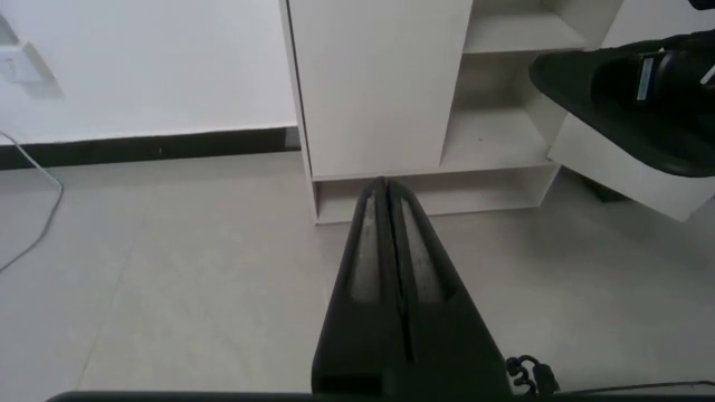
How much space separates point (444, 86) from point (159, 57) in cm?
53.3

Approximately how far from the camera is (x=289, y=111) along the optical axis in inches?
31.14

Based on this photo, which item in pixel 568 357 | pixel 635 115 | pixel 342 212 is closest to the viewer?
pixel 635 115

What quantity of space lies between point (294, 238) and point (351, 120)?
0.27 meters

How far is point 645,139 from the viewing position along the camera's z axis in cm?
25.8

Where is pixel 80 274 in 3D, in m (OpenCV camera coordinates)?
(-0.484, 0.118, 0.647)

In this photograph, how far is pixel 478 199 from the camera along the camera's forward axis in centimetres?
74.0

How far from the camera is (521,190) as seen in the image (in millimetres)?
749

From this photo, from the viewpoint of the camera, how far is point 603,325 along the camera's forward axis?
0.59 metres

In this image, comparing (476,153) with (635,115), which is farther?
(476,153)

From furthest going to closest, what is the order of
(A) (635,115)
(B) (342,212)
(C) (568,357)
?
1. (B) (342,212)
2. (C) (568,357)
3. (A) (635,115)

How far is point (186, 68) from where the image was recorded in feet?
2.31

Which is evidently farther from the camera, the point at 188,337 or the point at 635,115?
the point at 188,337

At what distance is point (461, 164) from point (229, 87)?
48.1 cm

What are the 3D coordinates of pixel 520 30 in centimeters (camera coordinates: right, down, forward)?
(25.9, -27.7, 57.0)

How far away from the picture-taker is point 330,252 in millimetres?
675

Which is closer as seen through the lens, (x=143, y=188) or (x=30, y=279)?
(x=30, y=279)

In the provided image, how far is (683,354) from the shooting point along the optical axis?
1.830ft

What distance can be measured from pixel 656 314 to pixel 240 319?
0.68m

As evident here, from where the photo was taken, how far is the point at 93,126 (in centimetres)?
77.1

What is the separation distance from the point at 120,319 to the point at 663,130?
2.370 ft

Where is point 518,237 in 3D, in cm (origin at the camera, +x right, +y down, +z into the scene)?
(31.3, 5.7, 69.9)

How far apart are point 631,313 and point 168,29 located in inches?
36.85
